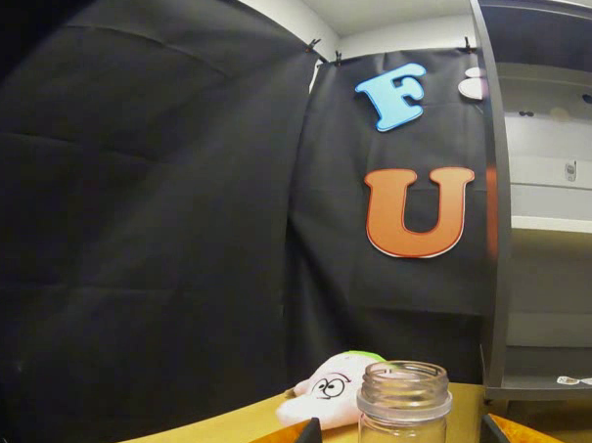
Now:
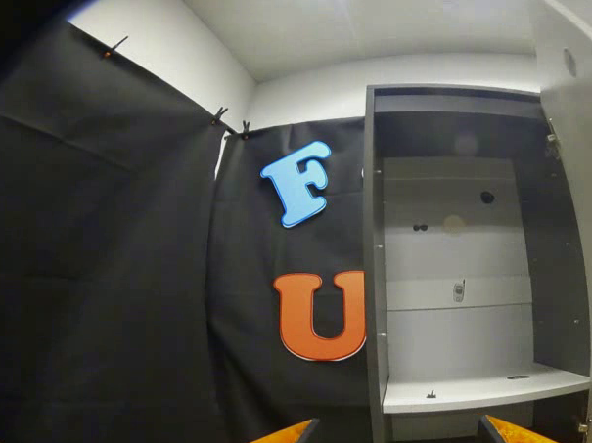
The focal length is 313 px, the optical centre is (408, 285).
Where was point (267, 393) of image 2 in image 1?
[342, 295]
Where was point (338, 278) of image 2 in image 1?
[434, 173]
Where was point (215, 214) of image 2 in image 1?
[307, 120]
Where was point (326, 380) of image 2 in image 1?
[412, 280]
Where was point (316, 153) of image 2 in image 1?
[411, 72]
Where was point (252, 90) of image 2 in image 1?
[336, 37]
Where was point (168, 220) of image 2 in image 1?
[259, 116]
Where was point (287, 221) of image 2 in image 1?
[382, 126]
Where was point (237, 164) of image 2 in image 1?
[330, 84]
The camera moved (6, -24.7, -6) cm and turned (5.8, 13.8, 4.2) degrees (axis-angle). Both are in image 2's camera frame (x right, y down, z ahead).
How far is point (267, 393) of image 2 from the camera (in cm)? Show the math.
Match in image 1: (342, 295)
Lens distortion: too large to triangulate
Depth ≈ 87.1 cm
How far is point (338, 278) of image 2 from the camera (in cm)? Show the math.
Match in image 1: (434, 173)
Lens distortion: too large to triangulate
Depth ≈ 92.8 cm
